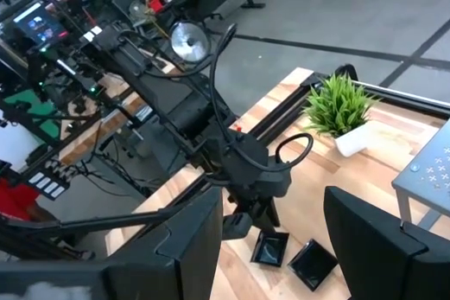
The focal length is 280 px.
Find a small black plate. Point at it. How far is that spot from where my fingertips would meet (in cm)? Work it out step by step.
Where the fingertips would meet: at (280, 201), depth ≈ 10.9 cm
Small black plate: at (313, 263), depth ≈ 45.0 cm
Ahead = object depth - fingertip depth = 45.0 - 10.9 = 34.1 cm
Right of the fingertips ≈ 8.5 cm
Down from the fingertips ≈ 15.8 cm
Total distance = √(ahead² + right² + down²) = √(34.1² + 8.5² + 15.8²) = 38.5 cm
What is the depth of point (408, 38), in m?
2.121
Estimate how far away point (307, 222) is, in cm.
51.4
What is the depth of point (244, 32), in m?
3.941
